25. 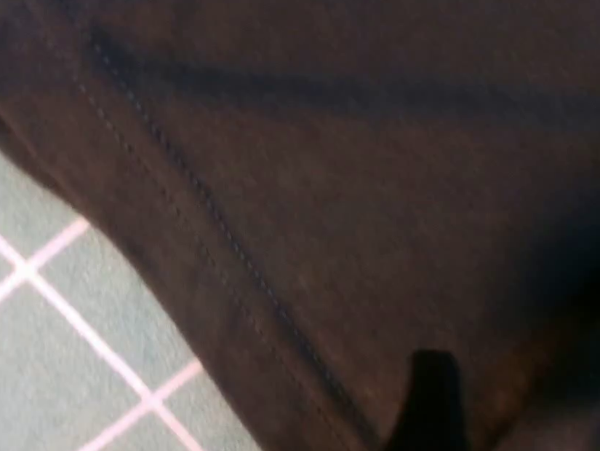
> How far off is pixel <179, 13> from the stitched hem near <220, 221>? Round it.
approximately 4 centimeters
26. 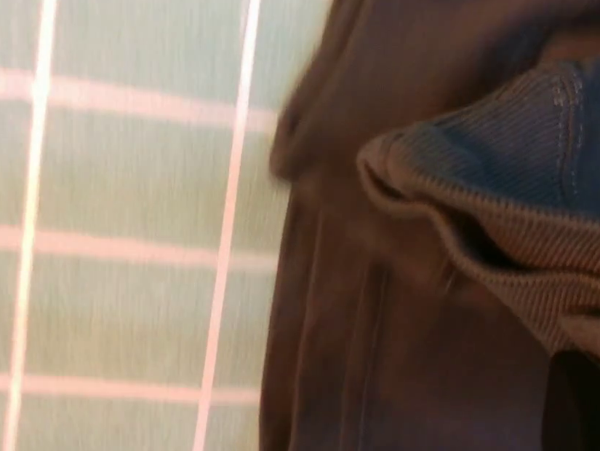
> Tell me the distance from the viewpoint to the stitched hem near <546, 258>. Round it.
approximately 11 centimeters
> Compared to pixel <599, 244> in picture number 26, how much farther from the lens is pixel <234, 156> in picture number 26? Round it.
approximately 6 centimeters
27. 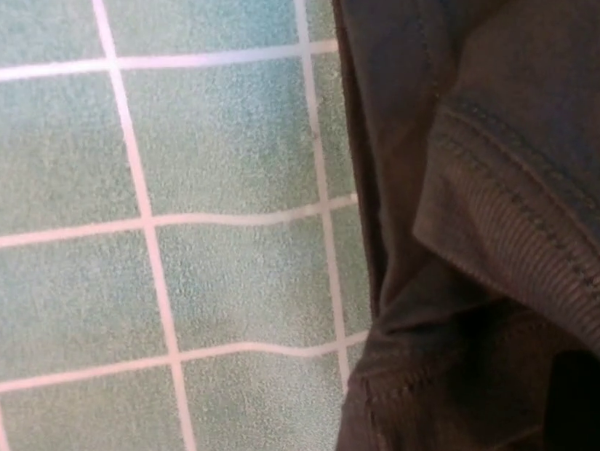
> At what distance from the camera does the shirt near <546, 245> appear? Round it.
approximately 10 centimeters
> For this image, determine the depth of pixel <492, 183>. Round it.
approximately 11 centimeters
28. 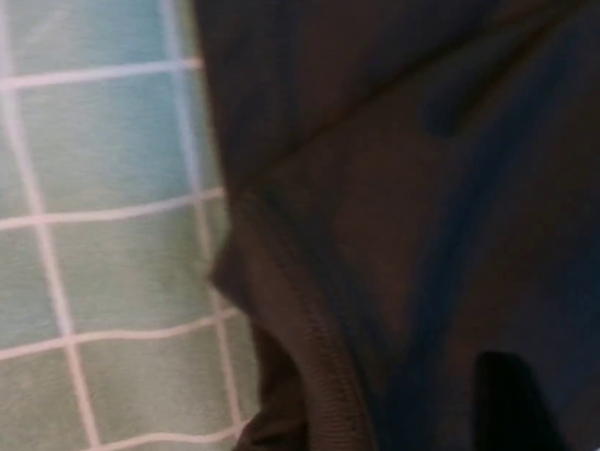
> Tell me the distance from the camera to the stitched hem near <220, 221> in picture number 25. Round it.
approximately 14 centimeters
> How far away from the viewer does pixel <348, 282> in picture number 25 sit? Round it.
approximately 14 centimeters
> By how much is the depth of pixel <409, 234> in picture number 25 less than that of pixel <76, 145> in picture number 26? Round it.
3 centimeters
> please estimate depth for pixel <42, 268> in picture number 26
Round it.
approximately 17 centimeters
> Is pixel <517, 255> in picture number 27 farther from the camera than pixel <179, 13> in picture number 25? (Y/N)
N
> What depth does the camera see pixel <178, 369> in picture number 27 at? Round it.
approximately 18 centimeters
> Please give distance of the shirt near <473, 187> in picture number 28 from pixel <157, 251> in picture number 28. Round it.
approximately 10 centimeters
